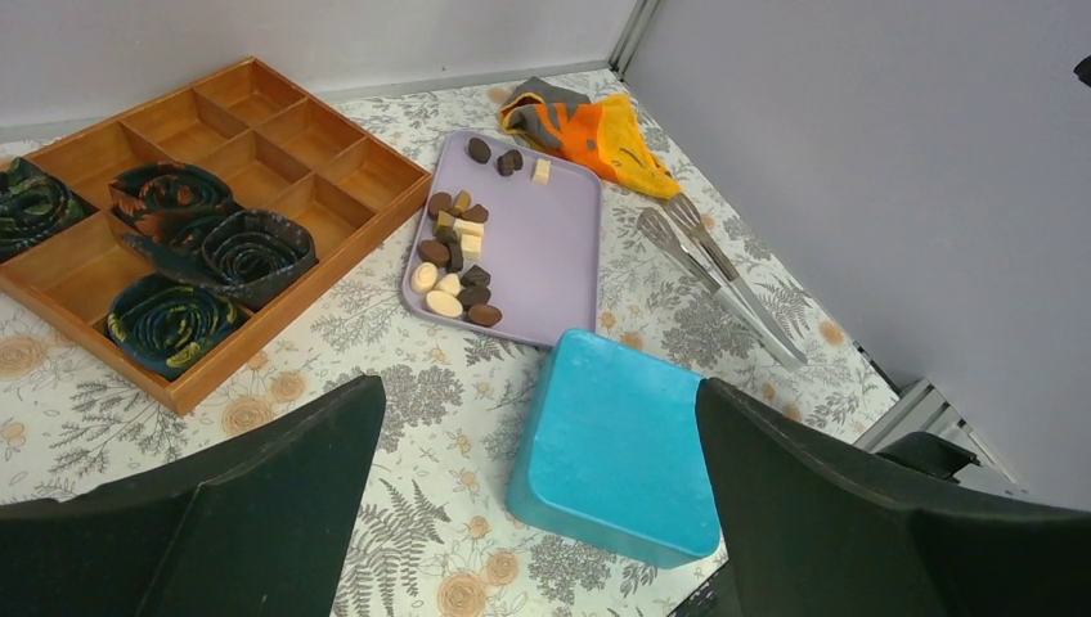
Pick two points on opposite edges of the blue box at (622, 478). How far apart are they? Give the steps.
Real size ≈ 18.8 cm
Edge pixels: (600, 546), (661, 362)
Size in pixels = sqrt((661 - 600)^2 + (546 - 362)^2) = 194 px
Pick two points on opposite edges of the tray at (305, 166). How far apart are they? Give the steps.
Real size ≈ 35.0 cm
Edge pixels: (58, 329), (317, 99)
Size in pixels = sqrt((317 - 58)^2 + (329 - 99)^2) = 346 px
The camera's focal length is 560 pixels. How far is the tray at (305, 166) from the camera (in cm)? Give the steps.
Distance from the camera = focal length * real size / size in pixels = 560 * 35.0 / 346 = 56.6 cm
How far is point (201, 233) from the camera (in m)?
0.482
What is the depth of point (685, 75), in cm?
93.3
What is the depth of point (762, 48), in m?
0.817
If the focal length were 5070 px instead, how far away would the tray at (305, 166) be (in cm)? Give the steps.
Distance from the camera = focal length * real size / size in pixels = 5070 * 35.0 / 346 = 512.9 cm
